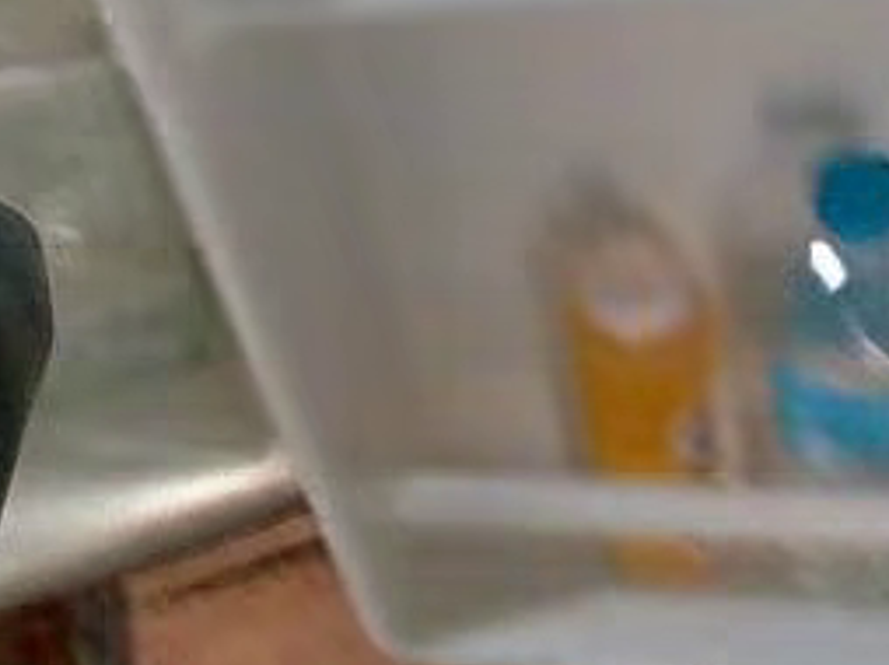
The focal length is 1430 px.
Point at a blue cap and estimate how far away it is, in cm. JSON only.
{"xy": [862, 194], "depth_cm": 45.6}
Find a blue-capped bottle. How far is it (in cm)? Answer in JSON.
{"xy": [855, 421], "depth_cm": 50.6}
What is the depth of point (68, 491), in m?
0.75
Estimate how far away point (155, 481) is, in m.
0.75
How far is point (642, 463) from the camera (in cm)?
54.6
